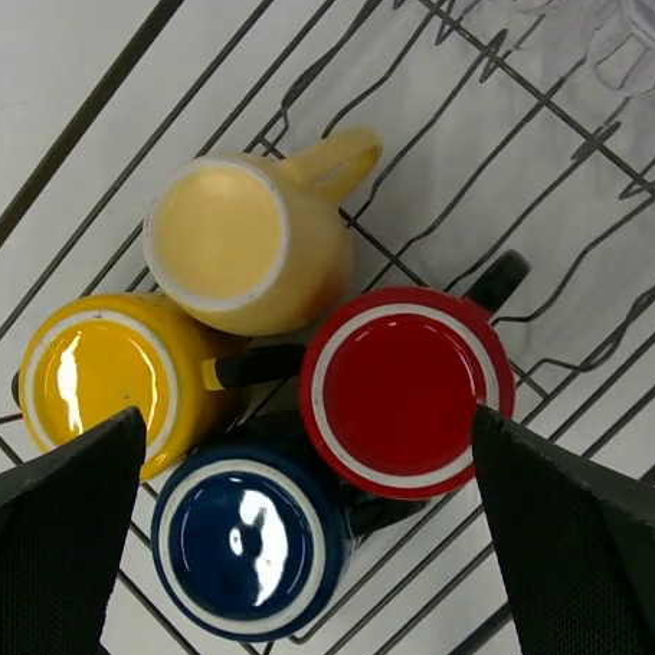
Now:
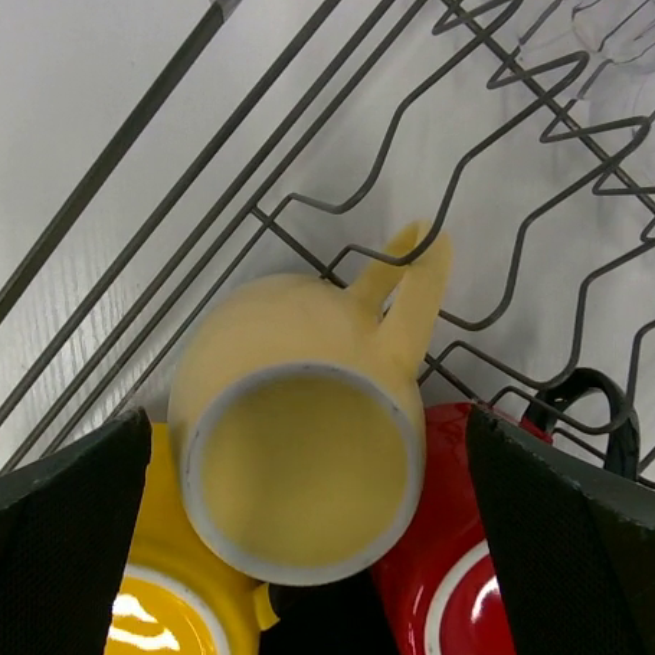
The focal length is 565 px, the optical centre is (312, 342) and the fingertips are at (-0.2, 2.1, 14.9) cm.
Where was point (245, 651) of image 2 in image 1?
[189, 392]
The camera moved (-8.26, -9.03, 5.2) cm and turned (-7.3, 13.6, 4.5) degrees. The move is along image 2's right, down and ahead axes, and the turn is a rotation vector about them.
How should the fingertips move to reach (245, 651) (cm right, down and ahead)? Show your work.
Match in image 1: (189, 392)
Lens distortion: small
Corrected for the turn = (189, 392) rotated by (7.3, -13.6, -4.5) degrees = (41, 337)
Shift in y = 337 - 651 = -314 px
Pixels from centre = 337 - 342 = -5 px
Depth = (focal length · move down - pixels from centre · move ahead) / shift = (565 · (-9.03) - (-5) · 5.2) / (-314) = (-5101.95 - (-26)) / (-314) = -5075.95 / (-314) = 16.2 cm
Right of the camera = (x - centre x) · depth / focal length = (245 - 312) · 16.2 / 565 = -1.9 cm
Down from the camera = (y - centre y) · depth / focal length = (651 - 342) · 16.2 / 565 = 8.9 cm
From the fingertips = (right, down, depth) - fingertips = (-1.9, 8.9, 16.2) - (-0.2, 2.1, 14.9) = (-1.7, 6.8, 1.3) cm
Between the fingers? no
